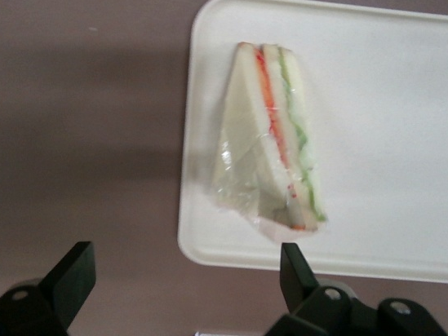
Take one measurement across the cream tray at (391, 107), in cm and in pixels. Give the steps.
Physical span ~ 27.0 cm
Opposite edges: (323, 273), (343, 4)
Span in the image = sqrt((343 - 323)**2 + (273 - 4)**2) = 270 px
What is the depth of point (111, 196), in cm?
32.3
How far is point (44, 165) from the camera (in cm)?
31.1
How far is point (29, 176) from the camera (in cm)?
31.6
